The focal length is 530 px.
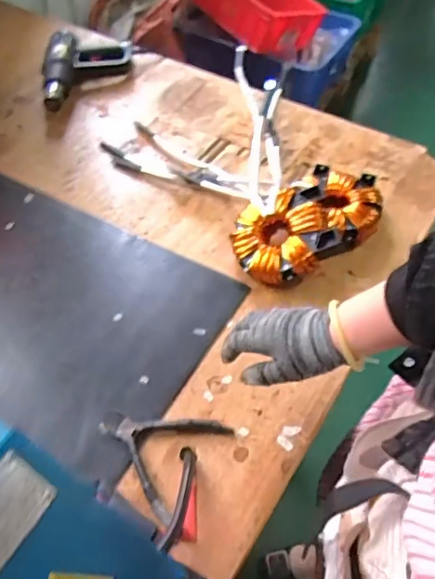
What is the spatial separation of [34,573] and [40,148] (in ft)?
2.456

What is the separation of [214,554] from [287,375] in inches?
8.31

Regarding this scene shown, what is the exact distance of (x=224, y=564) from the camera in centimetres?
56.0

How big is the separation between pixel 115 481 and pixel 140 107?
70.8cm

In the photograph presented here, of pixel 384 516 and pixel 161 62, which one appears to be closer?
pixel 384 516

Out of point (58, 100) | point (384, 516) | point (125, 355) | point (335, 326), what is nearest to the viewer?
point (384, 516)

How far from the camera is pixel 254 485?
604 mm

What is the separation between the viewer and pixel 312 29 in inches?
76.15

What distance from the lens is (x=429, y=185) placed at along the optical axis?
0.914m

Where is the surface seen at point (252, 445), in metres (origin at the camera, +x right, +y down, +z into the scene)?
(0.040, 0.183, 0.633)

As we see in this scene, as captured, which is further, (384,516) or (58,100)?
(58,100)

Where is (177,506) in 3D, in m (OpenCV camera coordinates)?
(-0.045, 0.239, 0.589)

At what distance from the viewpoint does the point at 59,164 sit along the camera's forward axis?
0.906 m

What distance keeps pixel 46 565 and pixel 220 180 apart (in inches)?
23.86

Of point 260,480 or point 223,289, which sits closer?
point 260,480

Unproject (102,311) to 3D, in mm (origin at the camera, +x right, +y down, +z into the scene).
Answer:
(-161, 31, 733)

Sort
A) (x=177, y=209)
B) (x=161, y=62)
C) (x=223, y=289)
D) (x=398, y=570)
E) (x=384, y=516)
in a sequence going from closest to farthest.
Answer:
(x=398, y=570), (x=384, y=516), (x=223, y=289), (x=177, y=209), (x=161, y=62)

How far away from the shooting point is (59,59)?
1013 millimetres

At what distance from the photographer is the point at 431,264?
0.435 metres

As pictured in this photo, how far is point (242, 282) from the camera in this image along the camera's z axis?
77.5 cm

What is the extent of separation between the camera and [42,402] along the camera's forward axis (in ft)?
2.159

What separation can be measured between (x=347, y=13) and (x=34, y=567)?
223.6 centimetres

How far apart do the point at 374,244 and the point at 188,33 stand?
151.4 cm
